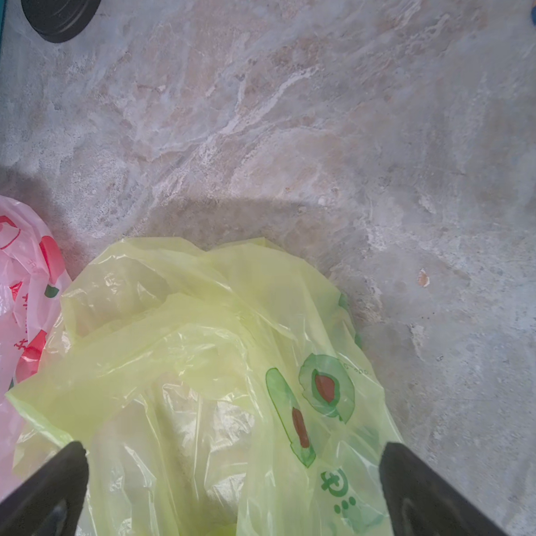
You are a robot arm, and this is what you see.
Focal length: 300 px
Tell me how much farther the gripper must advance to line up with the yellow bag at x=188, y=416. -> 11.8 cm
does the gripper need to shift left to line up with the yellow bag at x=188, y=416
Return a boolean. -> True
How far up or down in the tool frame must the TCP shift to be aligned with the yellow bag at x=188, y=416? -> Down 12.0 cm
